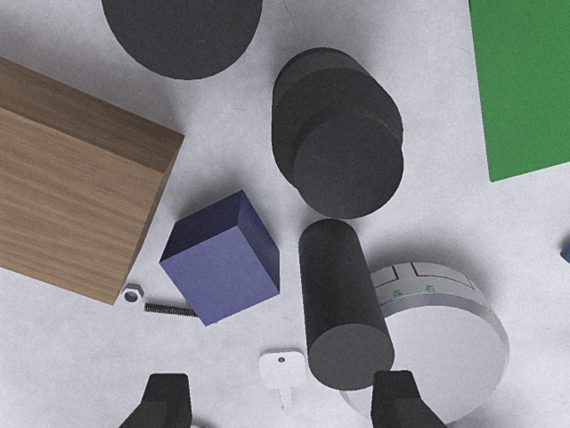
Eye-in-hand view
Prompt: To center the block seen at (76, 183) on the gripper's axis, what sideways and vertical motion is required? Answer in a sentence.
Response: Slide 73 millimetres to the left and 30 millimetres up.

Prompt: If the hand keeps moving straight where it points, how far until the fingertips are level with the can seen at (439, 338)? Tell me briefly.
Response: 88 millimetres ahead.

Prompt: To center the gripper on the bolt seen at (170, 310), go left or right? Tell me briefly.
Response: Should be left.

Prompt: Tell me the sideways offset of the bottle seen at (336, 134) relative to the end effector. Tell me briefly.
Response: Should be 15 millimetres to the right.

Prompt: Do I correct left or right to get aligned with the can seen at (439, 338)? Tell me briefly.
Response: From what I can see, right.

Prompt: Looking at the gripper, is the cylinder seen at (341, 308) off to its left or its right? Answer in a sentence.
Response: That's right.

